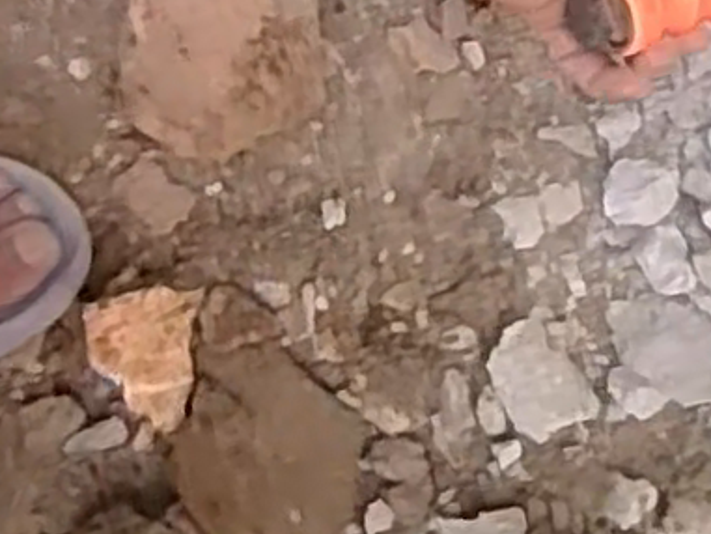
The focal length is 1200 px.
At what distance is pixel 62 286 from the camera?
0.588m

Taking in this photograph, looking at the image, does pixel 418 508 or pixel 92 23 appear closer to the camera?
pixel 418 508

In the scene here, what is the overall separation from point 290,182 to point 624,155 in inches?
6.75

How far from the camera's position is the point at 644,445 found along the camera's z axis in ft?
1.863

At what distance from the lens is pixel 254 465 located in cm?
56.3

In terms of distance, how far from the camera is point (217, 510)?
556 millimetres

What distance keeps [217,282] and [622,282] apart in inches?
7.81

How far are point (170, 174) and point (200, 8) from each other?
0.290ft

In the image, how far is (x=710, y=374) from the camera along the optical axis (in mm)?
565

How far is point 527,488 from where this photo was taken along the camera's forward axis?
1.861ft

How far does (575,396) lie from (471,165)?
0.123 meters

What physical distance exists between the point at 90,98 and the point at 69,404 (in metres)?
0.157

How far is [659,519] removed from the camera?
0.558 m

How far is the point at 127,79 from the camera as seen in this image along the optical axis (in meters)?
0.572

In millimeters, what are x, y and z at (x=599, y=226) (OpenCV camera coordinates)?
(120, -20, 592)

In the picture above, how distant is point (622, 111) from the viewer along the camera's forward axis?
625mm

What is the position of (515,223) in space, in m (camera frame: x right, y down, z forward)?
(0.078, -0.022, 0.588)

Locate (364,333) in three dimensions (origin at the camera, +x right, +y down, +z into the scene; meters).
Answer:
(0.004, 0.032, 0.588)

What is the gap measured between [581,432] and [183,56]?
25.8 centimetres
